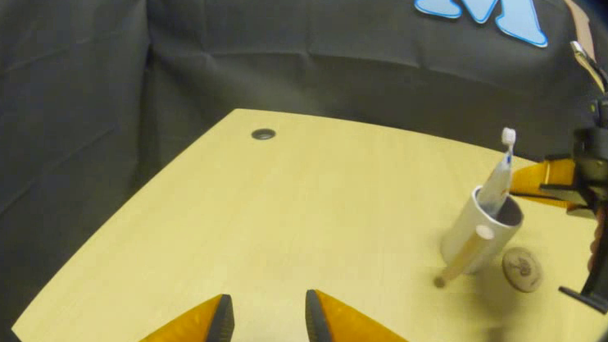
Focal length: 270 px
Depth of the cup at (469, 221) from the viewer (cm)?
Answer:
Maybe 30.1 centimetres.
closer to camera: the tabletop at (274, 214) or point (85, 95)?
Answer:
The tabletop at (274, 214), it seems.
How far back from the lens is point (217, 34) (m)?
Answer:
0.753 metres or so.
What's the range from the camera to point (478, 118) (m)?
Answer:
Roughly 0.661 metres from the viewpoint.
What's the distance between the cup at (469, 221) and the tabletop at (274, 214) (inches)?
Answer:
My estimate is 12.1 inches.
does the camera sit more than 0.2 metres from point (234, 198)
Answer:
Yes
